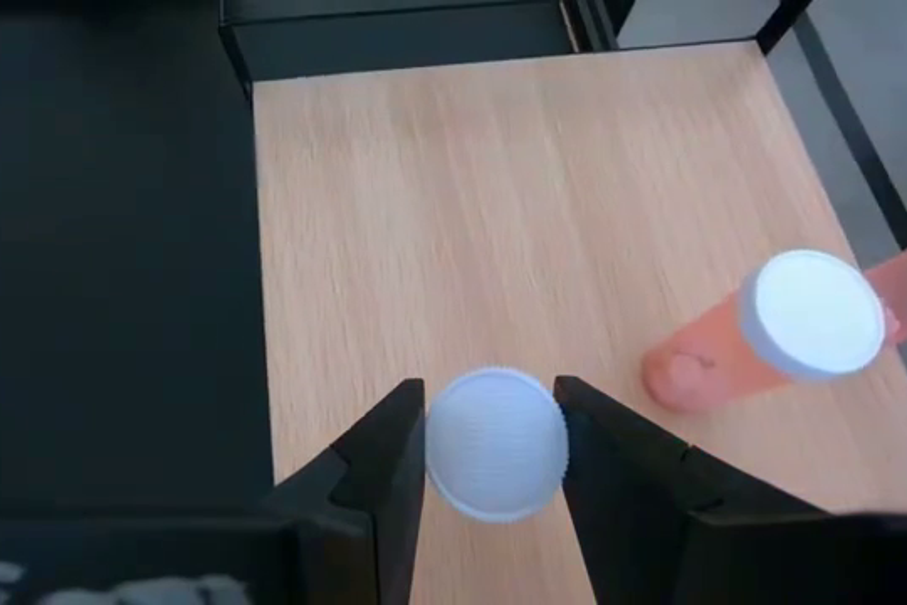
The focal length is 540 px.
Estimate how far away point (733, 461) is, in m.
0.151
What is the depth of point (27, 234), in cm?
31.3
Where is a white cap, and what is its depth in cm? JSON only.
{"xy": [496, 454], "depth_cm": 9.5}
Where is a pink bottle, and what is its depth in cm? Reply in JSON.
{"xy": [791, 330], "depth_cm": 10.1}
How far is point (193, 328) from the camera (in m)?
0.302
